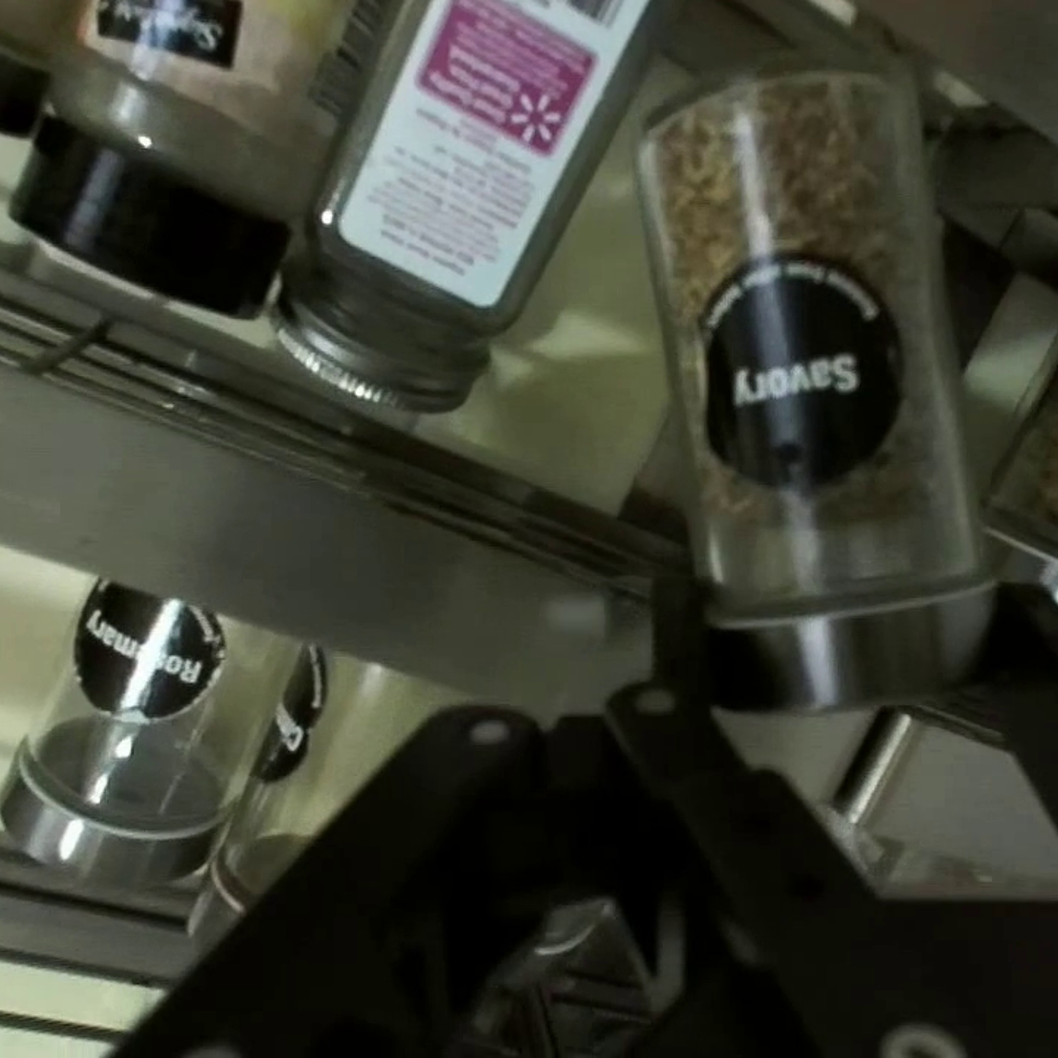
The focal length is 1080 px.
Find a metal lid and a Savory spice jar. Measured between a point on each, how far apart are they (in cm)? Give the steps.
Metal lid: at (832, 669), depth: about 14.3 cm
Savory spice jar: at (801, 368), depth: about 14.5 cm
Difference in the image plane: about 4.1 cm
Depth difference = 14.5 - 14.3 = 0.2 cm
Distance = sqrt(difference in the image plane^2 + depth difference^2) = sqrt(4.1^2 + 0.2^2) = 4.1 cm
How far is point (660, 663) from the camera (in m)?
0.137
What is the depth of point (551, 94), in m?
0.182
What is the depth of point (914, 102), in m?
0.154
